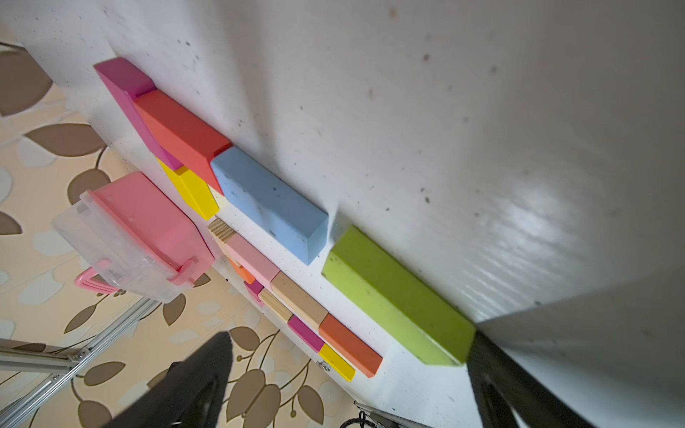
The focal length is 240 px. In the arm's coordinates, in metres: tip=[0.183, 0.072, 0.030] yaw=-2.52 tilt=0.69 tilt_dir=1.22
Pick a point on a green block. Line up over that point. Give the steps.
Green block: at (396, 296)
Where the gripper would land: (367, 315)
Offset right in the image ≈ 0.008 m
Offset up in the image ≈ 0.021 m
Image right, in the arm's axes = (cos(yaw), sin(yaw)) = (cos(-2.52), sin(-2.52)) = (-0.813, -0.582)
Image up, in the arm's axes = (-sin(yaw), cos(yaw)) = (0.582, -0.813)
Move = offset right × image right + offset up × image up = 0.008 × (-0.813, -0.582) + 0.021 × (0.582, -0.813) = (0.006, -0.022) m
Target = tip + move = (0.183, 0.072) + (0.006, -0.022) = (0.189, 0.050) m
Length of the move = √(0.006² + (-0.022)²) = 0.023 m
Lined up already (within 0.02 m)? 0.023 ≥ 0.02, so no
